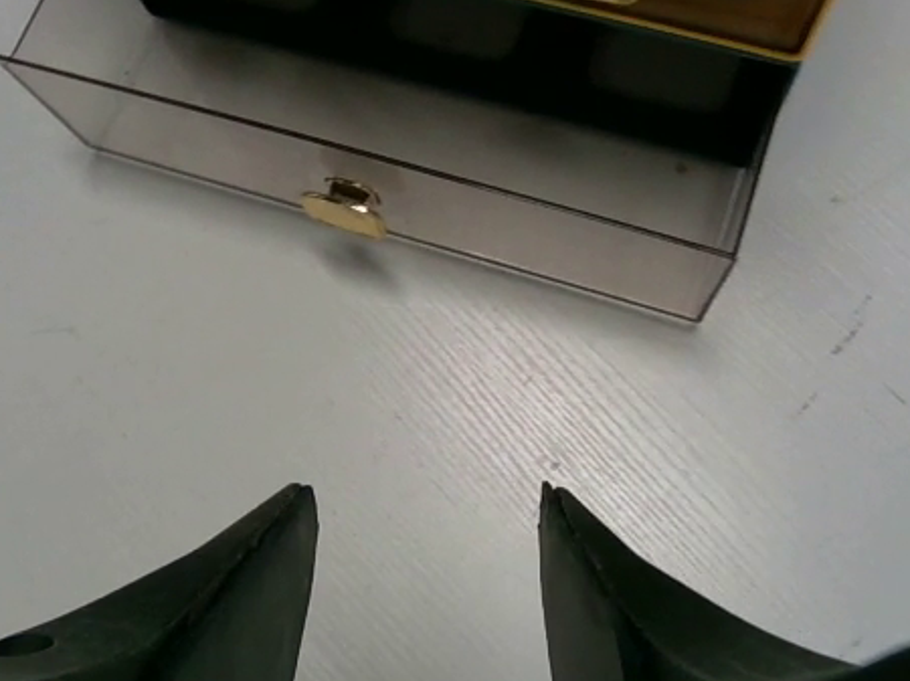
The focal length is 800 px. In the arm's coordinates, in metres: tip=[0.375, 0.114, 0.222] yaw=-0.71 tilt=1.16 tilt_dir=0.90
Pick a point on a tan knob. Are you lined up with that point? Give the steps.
Tan knob: at (348, 207)
Where the gripper would land if it went straight down: (483, 579)
Offset right in the picture ≈ -0.056 m
Offset up in the picture ≈ 0.154 m
Picture right, in the arm's axes = (cos(yaw), sin(yaw)) = (cos(-0.71), sin(-0.71)) = (0.758, -0.652)
Picture up, in the arm's axes = (-sin(yaw), cos(yaw)) = (0.652, 0.758)
Move = offset right × picture right + offset up × picture up = -0.056 × (0.758, -0.652) + 0.154 × (0.652, 0.758) = (0.058, 0.153) m
Target = tip + move = (0.375, 0.114) + (0.058, 0.153) = (0.433, 0.267) m
Distance to move = √(0.058² + 0.153²) = 0.164 m
Lined up (within 0.02 m)? 0.164 ≥ 0.02, so no
